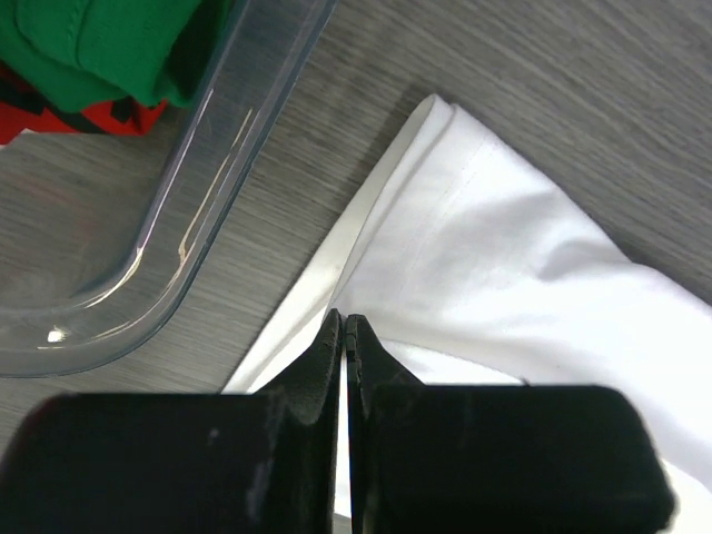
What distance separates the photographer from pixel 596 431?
1.27 inches

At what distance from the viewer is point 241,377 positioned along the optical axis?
0.684 ft

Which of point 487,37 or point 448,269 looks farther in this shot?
point 448,269

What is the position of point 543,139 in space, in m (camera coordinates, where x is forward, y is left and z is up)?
(0.177, -0.076, 0.053)

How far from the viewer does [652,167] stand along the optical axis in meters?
0.19

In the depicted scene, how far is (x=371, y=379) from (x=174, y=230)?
0.12 meters

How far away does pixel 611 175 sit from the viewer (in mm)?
186

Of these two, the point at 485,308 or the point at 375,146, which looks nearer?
the point at 375,146

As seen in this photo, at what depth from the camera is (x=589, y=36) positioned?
6.38 inches

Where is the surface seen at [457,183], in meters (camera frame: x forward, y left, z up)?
(0.175, -0.040, 0.035)

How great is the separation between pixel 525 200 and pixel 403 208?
0.05 meters

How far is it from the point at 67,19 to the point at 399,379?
0.10 metres

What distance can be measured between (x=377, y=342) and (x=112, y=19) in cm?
9.3

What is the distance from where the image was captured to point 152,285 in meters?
0.18

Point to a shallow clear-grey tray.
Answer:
(217, 167)

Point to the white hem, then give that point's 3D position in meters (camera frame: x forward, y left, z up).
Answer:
(467, 223), at (0.181, -0.046, 0.019)

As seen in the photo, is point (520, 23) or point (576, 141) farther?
point (576, 141)

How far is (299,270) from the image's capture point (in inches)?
7.54

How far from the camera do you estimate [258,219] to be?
0.18 metres
